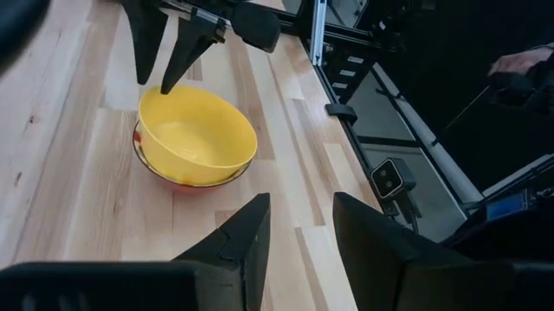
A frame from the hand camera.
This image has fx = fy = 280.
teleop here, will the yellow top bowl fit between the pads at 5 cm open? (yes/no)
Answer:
No
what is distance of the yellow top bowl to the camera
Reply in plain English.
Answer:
Maybe 32.4 cm.
